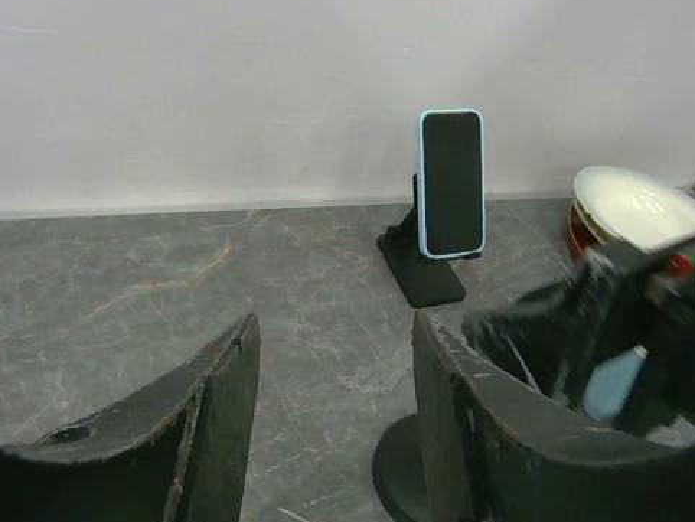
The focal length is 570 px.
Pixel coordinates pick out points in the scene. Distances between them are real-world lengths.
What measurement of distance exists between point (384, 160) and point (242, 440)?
65.2 centimetres

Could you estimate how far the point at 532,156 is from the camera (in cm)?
81.0

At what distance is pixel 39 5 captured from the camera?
1.690 feet

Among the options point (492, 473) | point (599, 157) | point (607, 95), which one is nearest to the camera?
point (492, 473)

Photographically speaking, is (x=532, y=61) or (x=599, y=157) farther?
(x=599, y=157)

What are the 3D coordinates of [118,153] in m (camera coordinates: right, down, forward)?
(-0.261, -0.122, 0.638)

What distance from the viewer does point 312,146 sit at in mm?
701

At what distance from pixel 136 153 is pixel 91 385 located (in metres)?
0.278

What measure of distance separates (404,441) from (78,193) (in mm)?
467

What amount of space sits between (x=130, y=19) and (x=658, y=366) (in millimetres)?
543

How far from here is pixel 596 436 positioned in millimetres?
74

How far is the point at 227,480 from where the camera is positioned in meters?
0.106

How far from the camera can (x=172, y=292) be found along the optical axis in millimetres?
585

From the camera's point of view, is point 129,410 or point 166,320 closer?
point 129,410

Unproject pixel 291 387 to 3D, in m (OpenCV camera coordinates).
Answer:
(-0.052, 0.117, 0.527)

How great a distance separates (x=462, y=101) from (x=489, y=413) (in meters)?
0.678

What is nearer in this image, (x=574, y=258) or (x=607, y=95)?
(x=574, y=258)

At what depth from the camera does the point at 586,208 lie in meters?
0.694

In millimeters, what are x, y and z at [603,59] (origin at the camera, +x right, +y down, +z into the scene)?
(330, -260, 725)

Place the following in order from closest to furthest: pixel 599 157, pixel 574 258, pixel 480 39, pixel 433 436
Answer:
1. pixel 433 436
2. pixel 480 39
3. pixel 574 258
4. pixel 599 157

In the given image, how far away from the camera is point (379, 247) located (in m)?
0.686

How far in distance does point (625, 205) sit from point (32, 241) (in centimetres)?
74.1

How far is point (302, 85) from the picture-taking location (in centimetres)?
64.1
